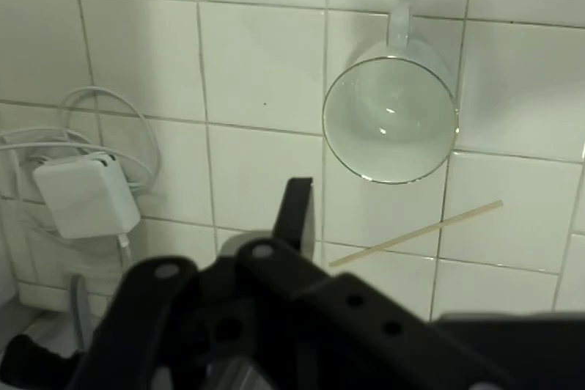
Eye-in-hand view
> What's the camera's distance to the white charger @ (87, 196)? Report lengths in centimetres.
50.5 centimetres
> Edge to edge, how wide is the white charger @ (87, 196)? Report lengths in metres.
0.081 metres
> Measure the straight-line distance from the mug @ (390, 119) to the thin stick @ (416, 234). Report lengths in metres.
0.154 metres
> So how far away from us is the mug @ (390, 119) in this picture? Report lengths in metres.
0.384 metres
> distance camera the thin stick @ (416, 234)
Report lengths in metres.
0.494 metres
